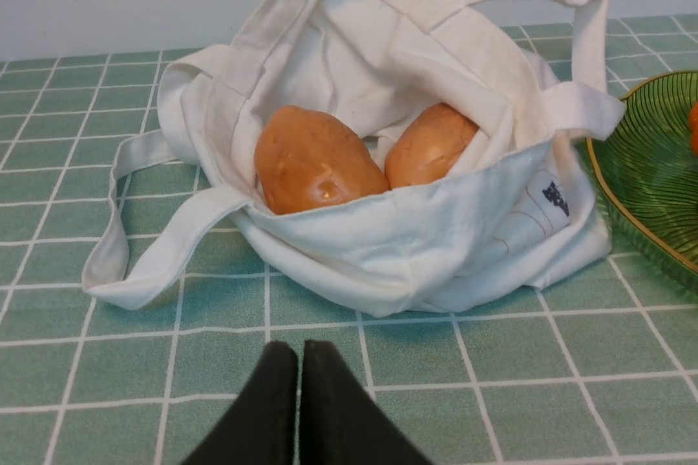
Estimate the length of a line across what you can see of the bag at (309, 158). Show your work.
Physical size ≈ 28.5 cm
Endpoints: (117, 158), (578, 158)
Size in the image = 578 - 117 = 461 px
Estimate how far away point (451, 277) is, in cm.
26.3
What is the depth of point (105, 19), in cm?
51.4
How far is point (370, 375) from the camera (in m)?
0.27
